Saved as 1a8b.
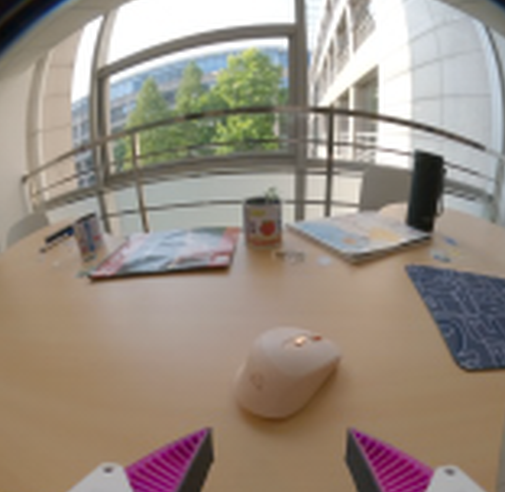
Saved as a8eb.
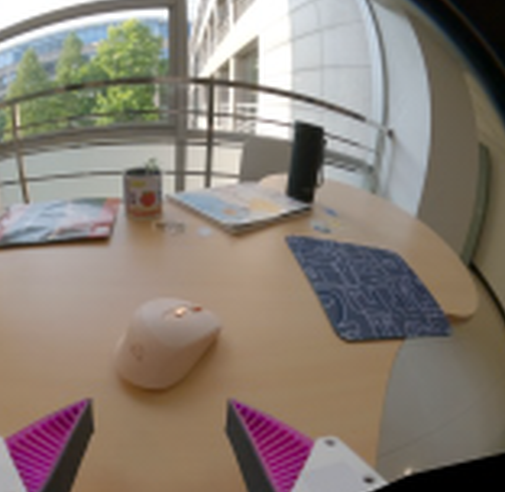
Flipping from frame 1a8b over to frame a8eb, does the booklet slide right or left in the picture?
Left
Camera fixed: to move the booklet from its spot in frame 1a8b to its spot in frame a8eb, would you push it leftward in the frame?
Yes
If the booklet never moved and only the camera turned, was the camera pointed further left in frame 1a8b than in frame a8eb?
Yes
